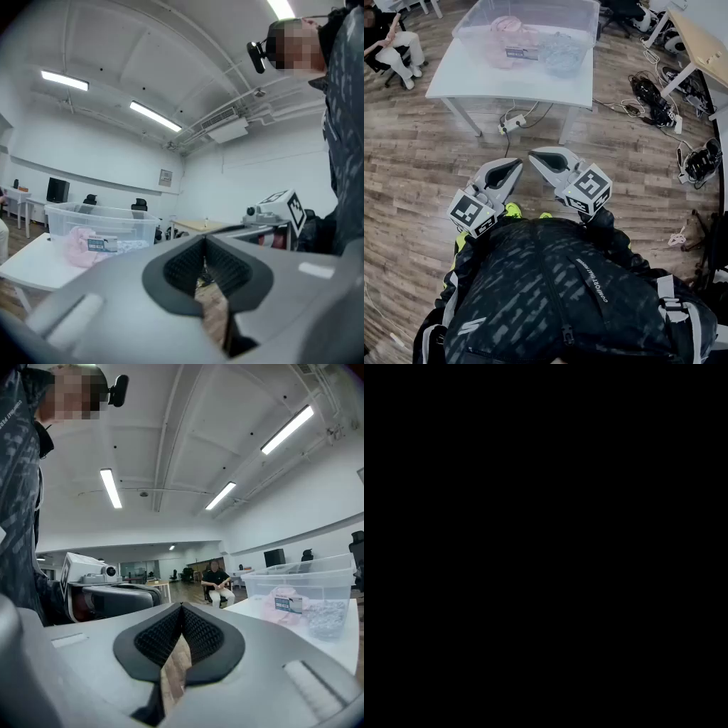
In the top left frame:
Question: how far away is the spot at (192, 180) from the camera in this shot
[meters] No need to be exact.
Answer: 3.57 meters

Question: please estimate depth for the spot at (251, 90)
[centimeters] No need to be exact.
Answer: 117 centimeters

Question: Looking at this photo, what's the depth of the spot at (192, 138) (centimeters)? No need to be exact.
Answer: 314 centimeters

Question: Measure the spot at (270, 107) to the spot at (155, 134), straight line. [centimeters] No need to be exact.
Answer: 307 centimeters

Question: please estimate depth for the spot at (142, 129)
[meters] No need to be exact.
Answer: 2.96 meters

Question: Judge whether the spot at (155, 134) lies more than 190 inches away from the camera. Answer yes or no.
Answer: no

